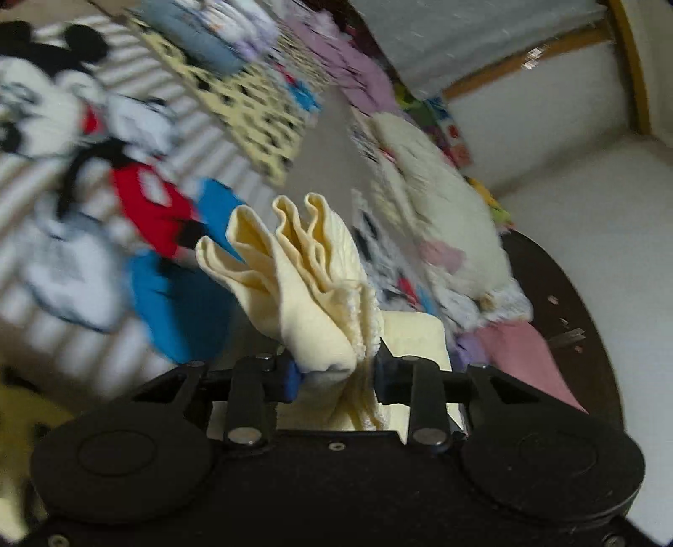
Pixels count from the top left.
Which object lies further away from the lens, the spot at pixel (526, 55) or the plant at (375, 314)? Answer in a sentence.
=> I can't see the plant here.
distance camera the cartoon-mouse blanket at (139, 211)
Report lengths in centimeters. Answer in a sentence.
=> The image puts the cartoon-mouse blanket at (139, 211) at a depth of 18.7 cm.
